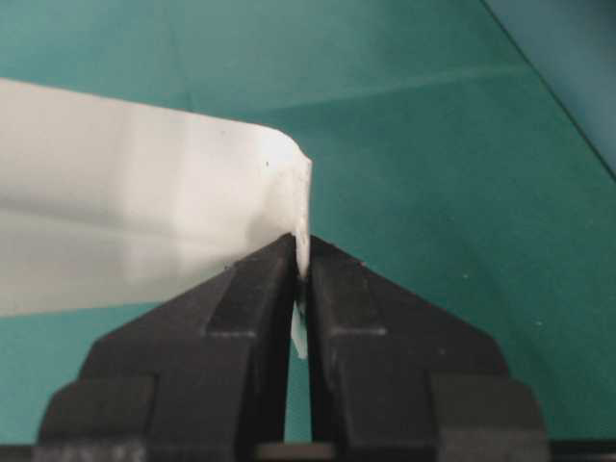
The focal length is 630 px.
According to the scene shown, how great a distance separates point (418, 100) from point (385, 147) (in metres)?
0.029

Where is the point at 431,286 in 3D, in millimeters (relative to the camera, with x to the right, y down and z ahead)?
(42, 15, 205)

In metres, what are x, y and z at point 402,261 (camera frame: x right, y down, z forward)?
(0.033, 0.007, 0.211)

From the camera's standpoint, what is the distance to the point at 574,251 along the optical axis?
21.2cm

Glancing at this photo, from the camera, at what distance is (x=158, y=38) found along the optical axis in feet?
0.927

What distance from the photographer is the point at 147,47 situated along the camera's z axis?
0.917 feet

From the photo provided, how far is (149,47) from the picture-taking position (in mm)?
280

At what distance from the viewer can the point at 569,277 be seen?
20.7cm

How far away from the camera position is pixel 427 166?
0.766ft

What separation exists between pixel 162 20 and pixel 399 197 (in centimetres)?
14.7

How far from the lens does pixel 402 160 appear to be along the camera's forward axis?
0.771 feet

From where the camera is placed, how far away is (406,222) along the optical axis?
0.220 metres

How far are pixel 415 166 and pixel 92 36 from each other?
6.35 inches

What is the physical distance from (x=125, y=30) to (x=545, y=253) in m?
0.206

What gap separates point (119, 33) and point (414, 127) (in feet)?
0.469

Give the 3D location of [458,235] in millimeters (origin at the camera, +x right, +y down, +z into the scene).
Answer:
(53, -2, 216)

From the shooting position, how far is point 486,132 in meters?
0.242
